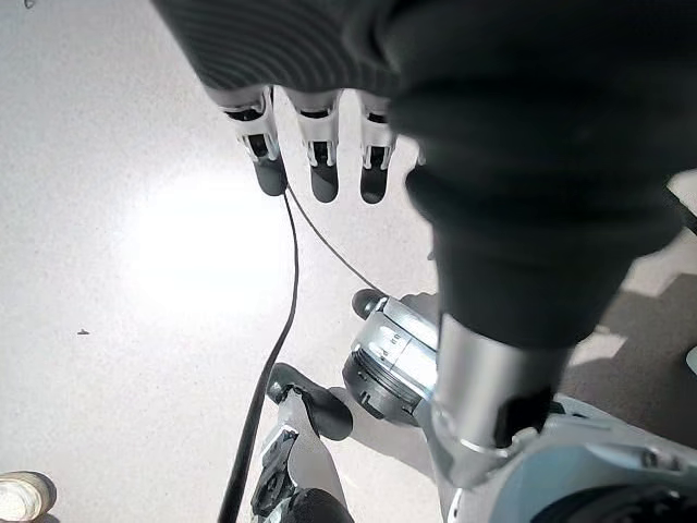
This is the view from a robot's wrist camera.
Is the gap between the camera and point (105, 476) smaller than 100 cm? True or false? True.
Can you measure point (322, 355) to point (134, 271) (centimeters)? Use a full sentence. The distance of point (322, 355) from point (134, 271) is about 36.5 cm.
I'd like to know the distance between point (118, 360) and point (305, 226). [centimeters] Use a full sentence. Between point (118, 360) and point (305, 226), the distance is 40.6 cm.
